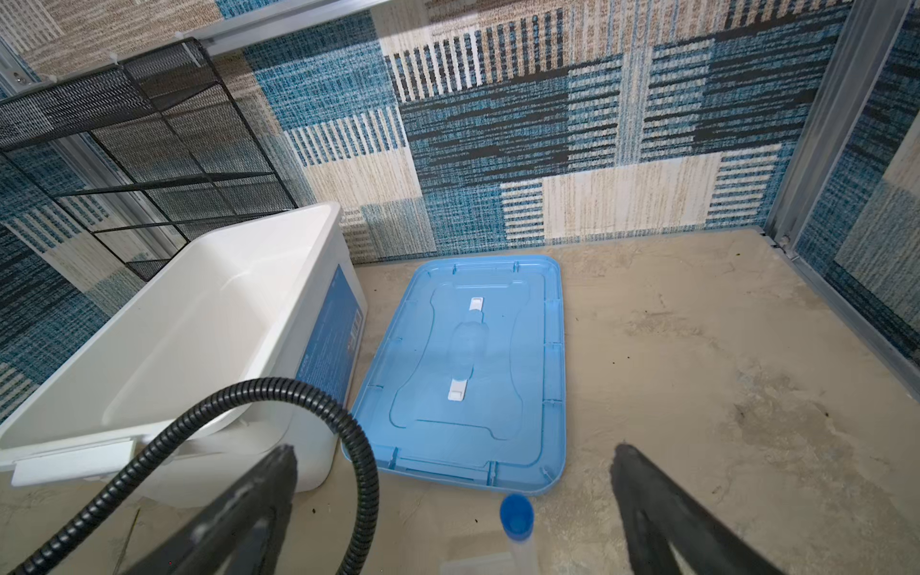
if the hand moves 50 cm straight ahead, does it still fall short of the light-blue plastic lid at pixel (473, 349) no
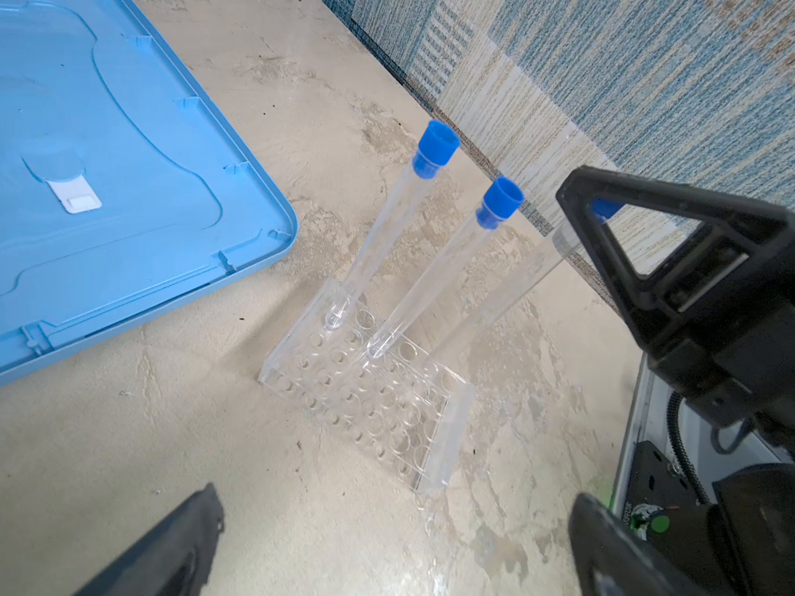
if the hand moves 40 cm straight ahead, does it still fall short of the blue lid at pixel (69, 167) no
